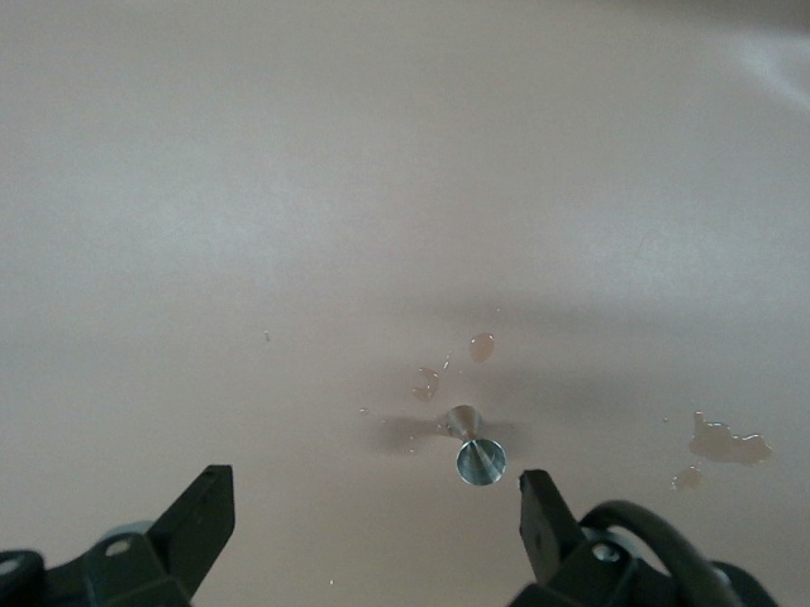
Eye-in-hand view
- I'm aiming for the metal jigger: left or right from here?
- Right
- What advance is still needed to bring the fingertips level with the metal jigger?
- 30.8 cm
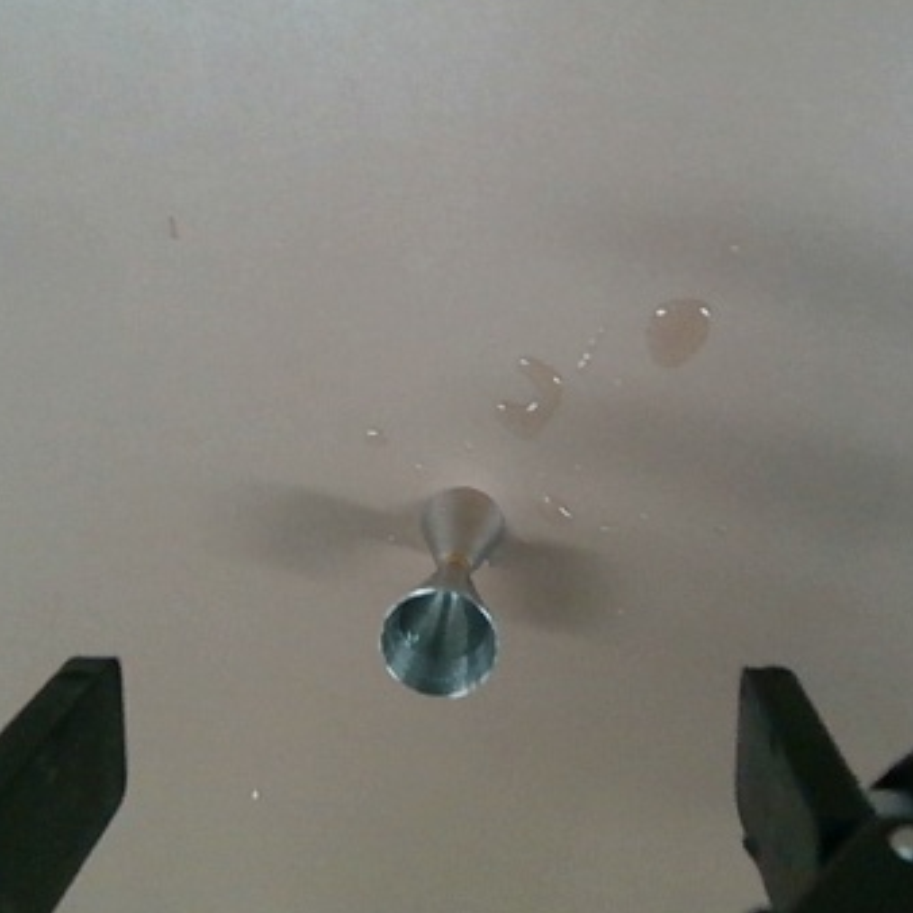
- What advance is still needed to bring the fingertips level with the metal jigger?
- 26.0 cm
